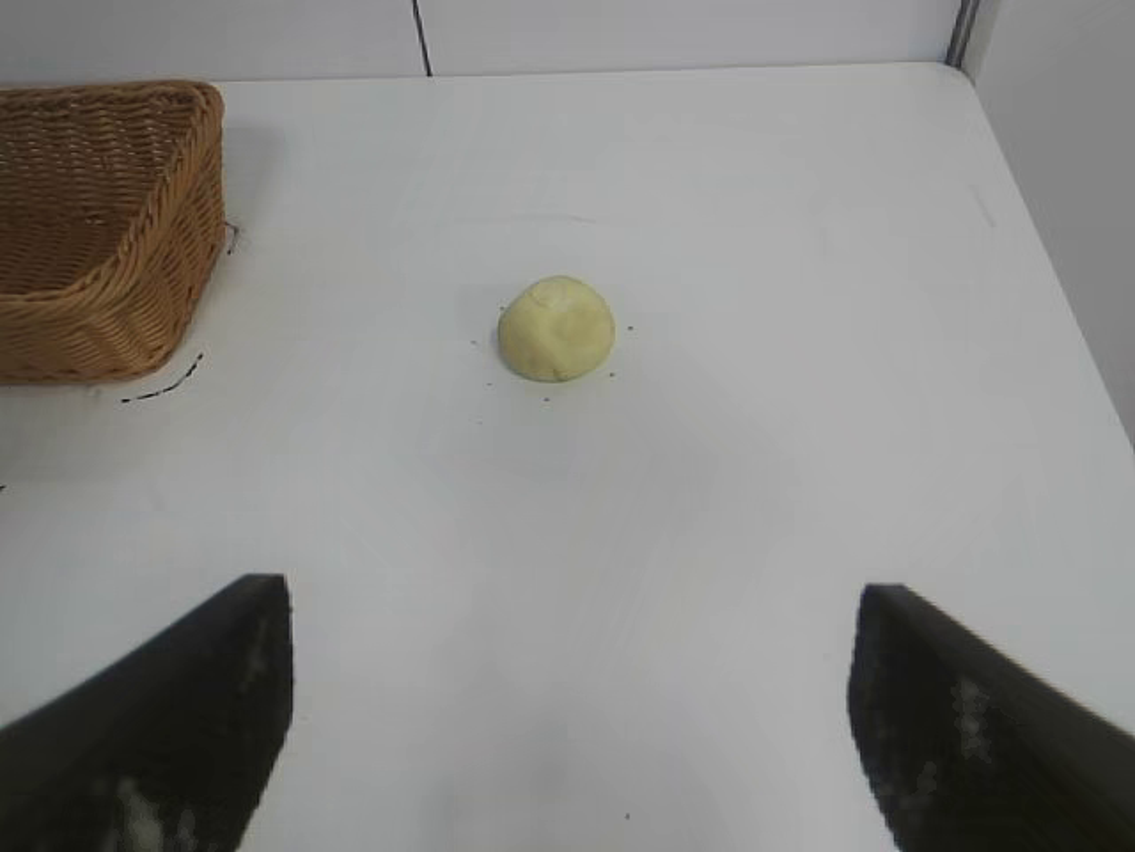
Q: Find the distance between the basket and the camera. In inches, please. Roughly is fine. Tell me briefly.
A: 23 in, roughly.
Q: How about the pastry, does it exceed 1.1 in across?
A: yes
